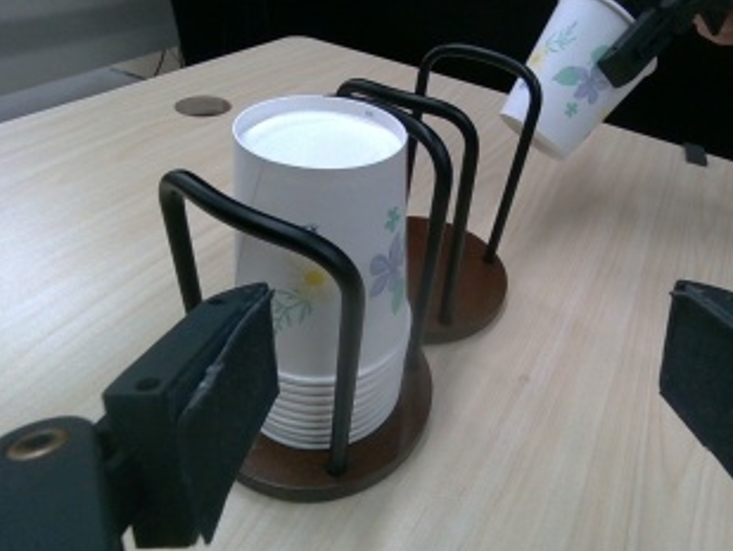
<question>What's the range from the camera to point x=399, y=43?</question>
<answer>111.3cm</answer>
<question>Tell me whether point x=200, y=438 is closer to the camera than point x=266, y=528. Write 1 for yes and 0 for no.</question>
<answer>1</answer>
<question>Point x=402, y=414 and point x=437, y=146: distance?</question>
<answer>11.8cm</answer>
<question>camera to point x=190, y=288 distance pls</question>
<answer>18.2cm</answer>
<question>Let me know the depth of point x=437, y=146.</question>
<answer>18.2cm</answer>
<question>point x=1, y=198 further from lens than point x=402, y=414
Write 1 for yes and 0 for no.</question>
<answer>1</answer>
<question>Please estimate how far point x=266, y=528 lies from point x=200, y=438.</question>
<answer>15.1cm</answer>
